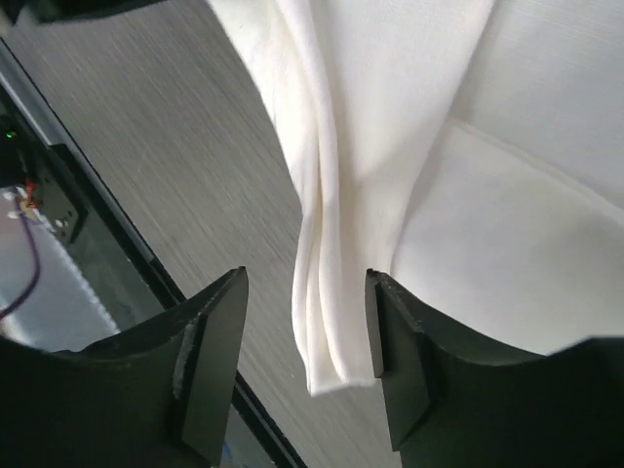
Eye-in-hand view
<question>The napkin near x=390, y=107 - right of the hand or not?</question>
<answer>Yes</answer>
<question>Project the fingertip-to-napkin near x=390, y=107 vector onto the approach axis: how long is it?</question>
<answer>About 6.3 cm along the axis.</answer>
